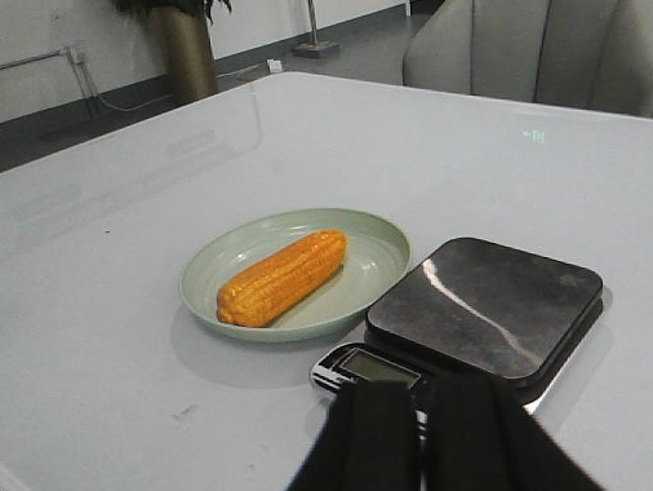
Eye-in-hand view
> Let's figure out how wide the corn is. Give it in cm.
4.4
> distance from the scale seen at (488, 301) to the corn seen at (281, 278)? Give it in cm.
16.6
